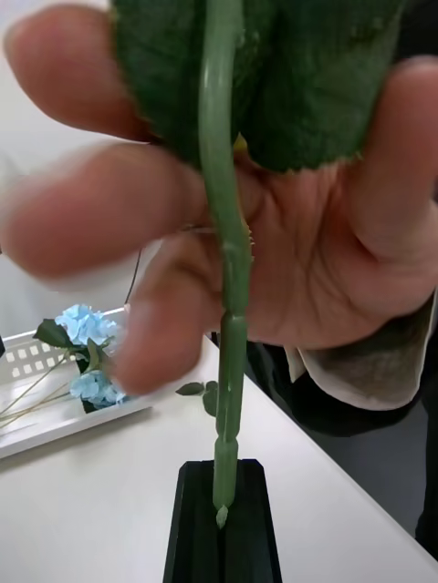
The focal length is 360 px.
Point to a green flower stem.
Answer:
[227,300]

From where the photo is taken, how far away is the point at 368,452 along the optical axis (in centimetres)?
146.3

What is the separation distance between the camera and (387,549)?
42.1 centimetres

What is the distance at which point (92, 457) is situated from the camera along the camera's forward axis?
59.7 centimetres

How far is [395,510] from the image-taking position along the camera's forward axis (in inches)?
48.44

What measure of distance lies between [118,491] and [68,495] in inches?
2.96

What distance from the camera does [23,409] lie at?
0.717m

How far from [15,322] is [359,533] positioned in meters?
2.206

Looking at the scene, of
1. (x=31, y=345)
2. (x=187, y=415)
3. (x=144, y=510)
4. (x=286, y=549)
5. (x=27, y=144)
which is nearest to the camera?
(x=286, y=549)

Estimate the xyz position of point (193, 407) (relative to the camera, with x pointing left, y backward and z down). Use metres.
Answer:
(0.039, -0.691, 0.222)

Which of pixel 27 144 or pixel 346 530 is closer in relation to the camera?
pixel 346 530

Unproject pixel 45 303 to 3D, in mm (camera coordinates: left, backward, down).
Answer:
(1039, -2194, 68)

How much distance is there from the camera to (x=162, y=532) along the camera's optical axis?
46.8cm

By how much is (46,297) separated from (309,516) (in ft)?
6.857

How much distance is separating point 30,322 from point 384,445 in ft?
6.638

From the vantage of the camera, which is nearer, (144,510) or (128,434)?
(144,510)

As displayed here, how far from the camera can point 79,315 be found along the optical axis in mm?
753

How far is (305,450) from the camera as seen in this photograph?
1.866ft
